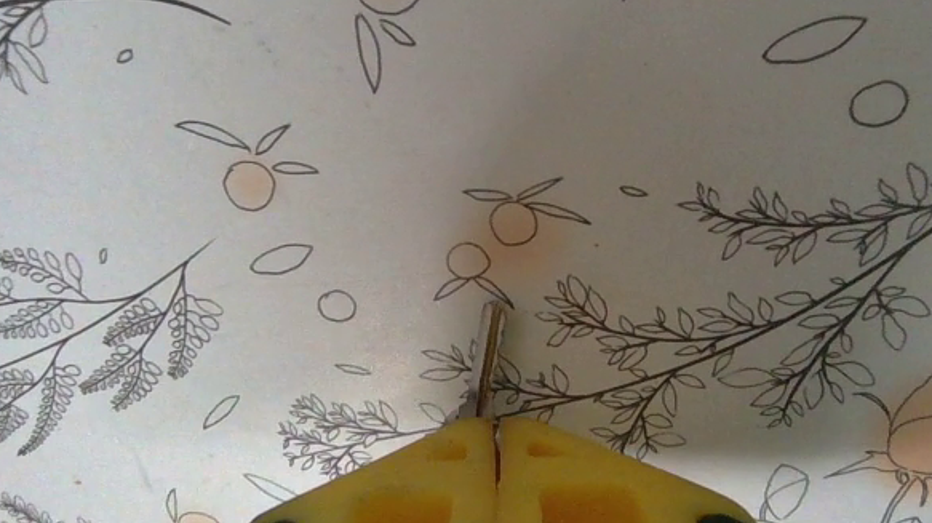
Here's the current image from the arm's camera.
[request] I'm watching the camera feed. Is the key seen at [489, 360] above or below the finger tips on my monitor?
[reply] Above
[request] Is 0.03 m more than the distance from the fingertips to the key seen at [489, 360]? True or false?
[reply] True
